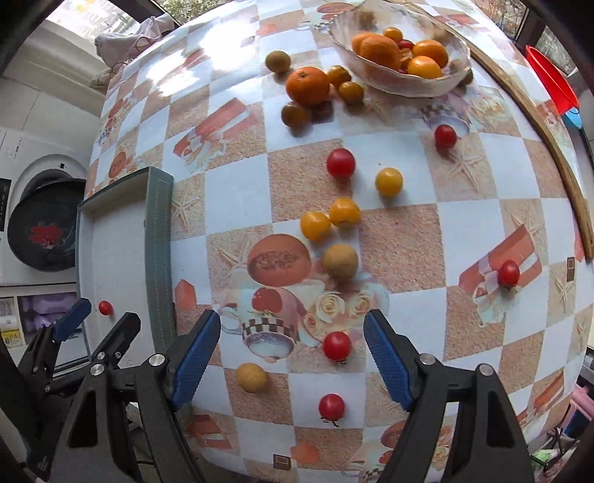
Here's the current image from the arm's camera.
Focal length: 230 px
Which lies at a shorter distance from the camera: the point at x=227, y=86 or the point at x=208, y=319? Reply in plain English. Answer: Out of the point at x=227, y=86 and the point at x=208, y=319, closest to the camera is the point at x=208, y=319.
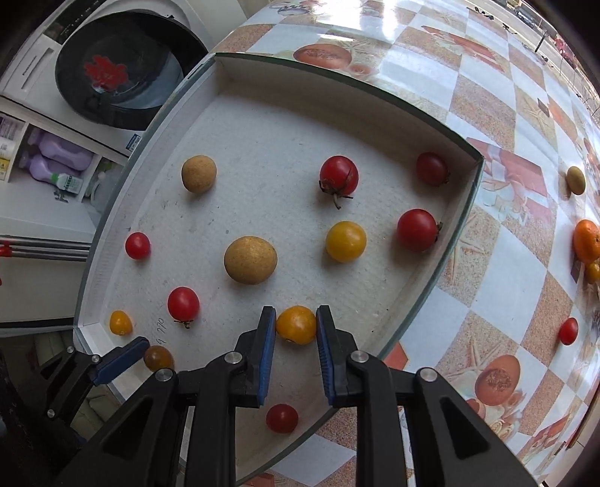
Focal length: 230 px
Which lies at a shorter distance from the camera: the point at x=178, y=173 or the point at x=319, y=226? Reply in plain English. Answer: Out of the point at x=178, y=173 and the point at x=319, y=226, closest to the camera is the point at x=319, y=226.
